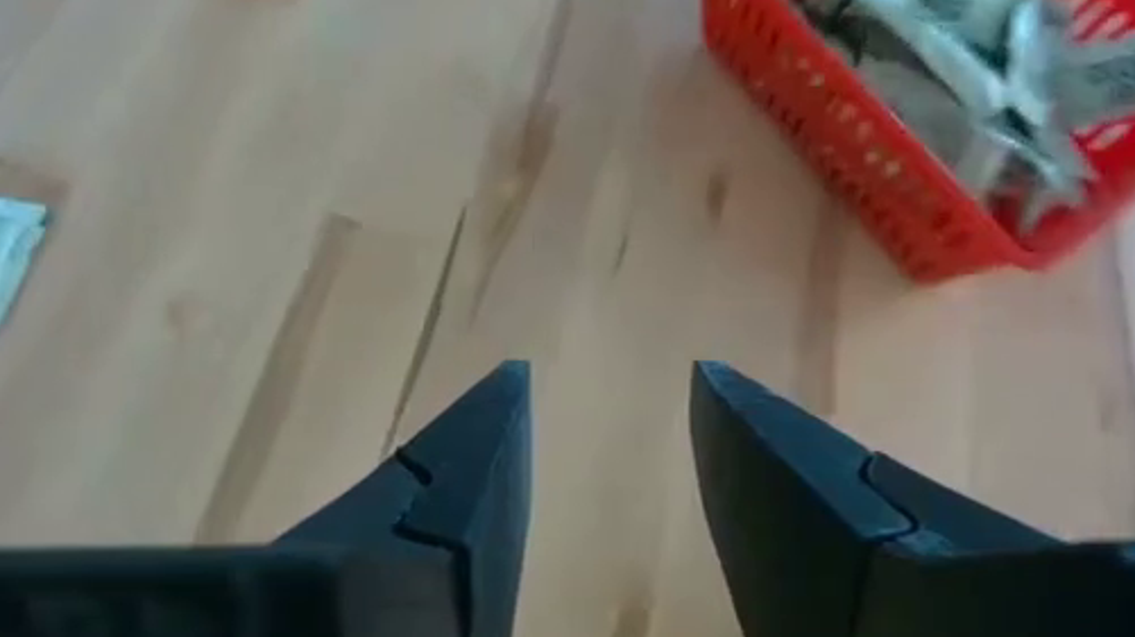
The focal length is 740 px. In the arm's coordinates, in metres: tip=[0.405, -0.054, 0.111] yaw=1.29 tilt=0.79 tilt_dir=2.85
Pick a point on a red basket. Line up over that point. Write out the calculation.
Red basket: at (936, 232)
Going straight down, the gripper lands at: (589, 507)
Gap right in the image ≈ 0.103 m
Gap up in the image ≈ 0.075 m
Image right, in the arm's axes = (cos(yaw), sin(yaw)) = (cos(1.29), sin(1.29)) = (0.277, 0.961)
Image up, in the arm's axes = (-sin(yaw), cos(yaw)) = (-0.961, 0.277)
Move = gap right × image right + gap up × image up = 0.103 × (0.277, 0.961) + 0.075 × (-0.961, 0.277) = (-0.044, 0.120) m
Goal = tip + move = (0.405, -0.054) + (-0.044, 0.120) = (0.361, 0.066) m
Distance to move = √((-0.044)² + 0.120²) = 0.128 m
Lined up already (within 0.02 m)? 0.128 ≥ 0.02, so no
